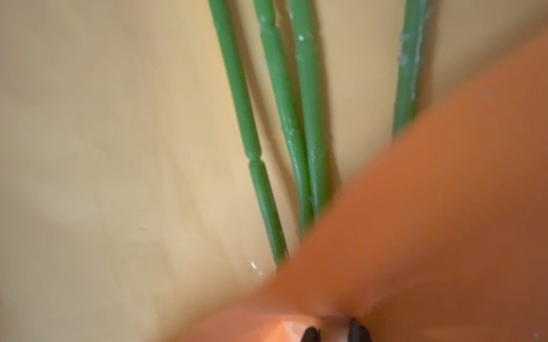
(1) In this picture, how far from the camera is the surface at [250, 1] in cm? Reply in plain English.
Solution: Looks like 8.5 centimeters.
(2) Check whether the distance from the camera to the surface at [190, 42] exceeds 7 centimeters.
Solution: yes
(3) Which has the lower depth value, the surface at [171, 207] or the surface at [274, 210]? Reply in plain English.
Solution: The surface at [274, 210] is closest.
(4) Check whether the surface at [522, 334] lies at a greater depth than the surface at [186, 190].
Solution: no
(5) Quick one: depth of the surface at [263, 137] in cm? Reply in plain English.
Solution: Somewhere near 9.7 centimeters.
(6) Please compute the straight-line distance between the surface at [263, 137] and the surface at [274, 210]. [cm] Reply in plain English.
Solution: ~2.3 centimeters
